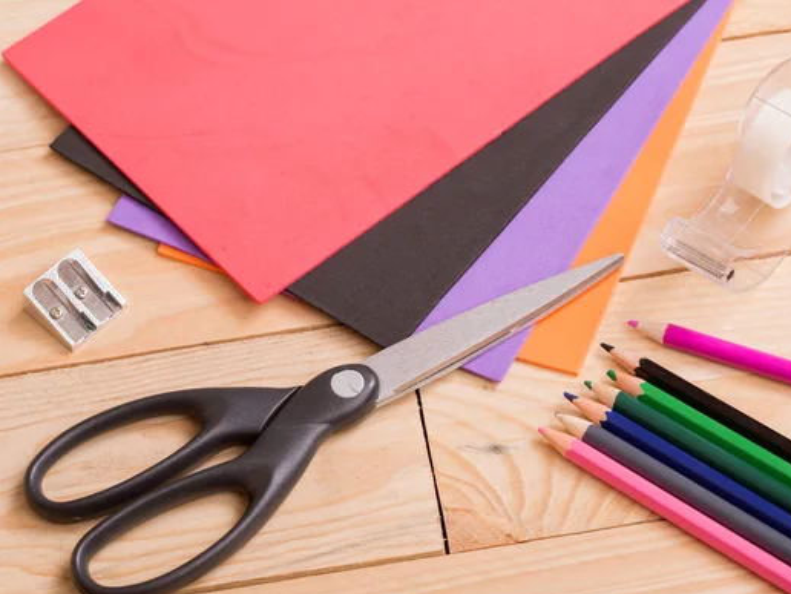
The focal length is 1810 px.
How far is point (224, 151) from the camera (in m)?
0.60
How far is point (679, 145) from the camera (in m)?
0.61
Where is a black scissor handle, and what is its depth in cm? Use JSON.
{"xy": [238, 473], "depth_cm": 53.2}
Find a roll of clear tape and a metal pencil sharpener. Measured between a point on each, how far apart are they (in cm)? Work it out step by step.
Roll of clear tape: at (774, 175), depth ≈ 57.8 cm
Metal pencil sharpener: at (74, 300), depth ≈ 57.1 cm
Offset in the image plane ≈ 22.6 cm
Depth offset = 57.8 − 57.1 = 0.7 cm
Total distance = √(offset in the image plane² + depth offset²) = √(22.6² + 0.7²) = 22.6 cm
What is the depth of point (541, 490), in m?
0.55
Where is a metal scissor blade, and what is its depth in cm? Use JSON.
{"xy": [479, 330], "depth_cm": 55.9}
